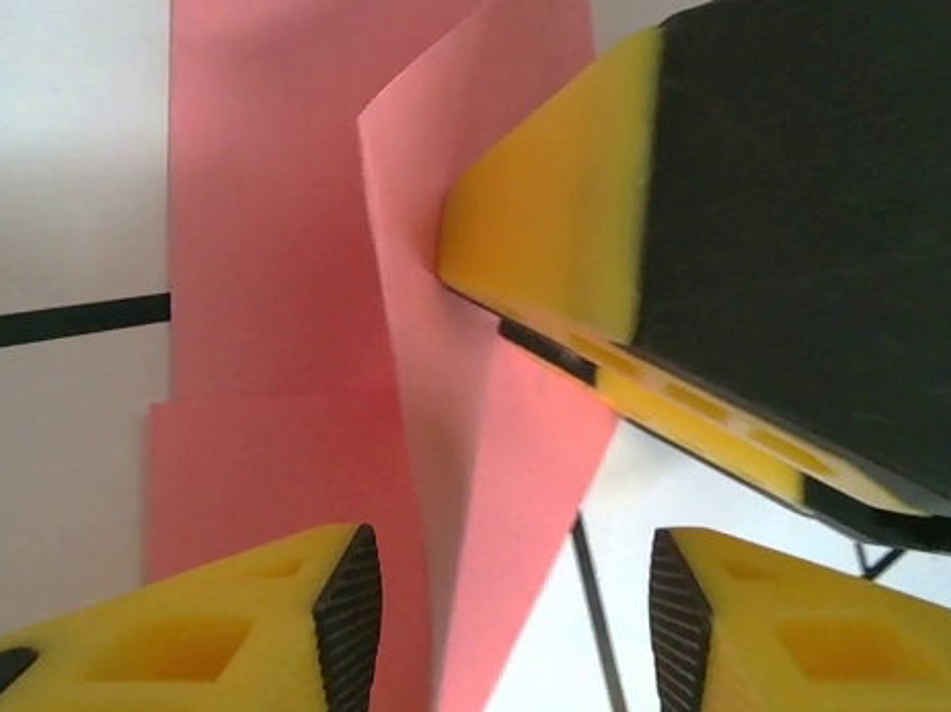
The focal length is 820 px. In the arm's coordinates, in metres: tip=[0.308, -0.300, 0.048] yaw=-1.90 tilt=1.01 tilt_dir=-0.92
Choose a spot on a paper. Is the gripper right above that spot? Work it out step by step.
Paper: pixel (364, 37)
Spot straight below the gripper: (341, 555)
Error right in the picture ≈ -0.003 m
Error up in the picture ≈ 0.087 m
Picture right, in the arm's axes = (cos(yaw), sin(yaw)) = (cos(-1.90), sin(-1.90)) = (-0.323, -0.946)
Picture up, in the arm's axes = (-sin(yaw), cos(yaw)) = (0.946, -0.323)
Move = error right × picture right + error up × picture up = -0.003 × (-0.323, -0.946) + 0.087 × (0.946, -0.323) = (0.083, -0.025) m
New position = tip + move = (0.308, -0.300) + (0.083, -0.025) = (0.391, -0.325) m
Distance to move = √(0.083² + (-0.025)²) = 0.087 m
Lined up (within 0.02 m)? 0.087 ≥ 0.02, so no
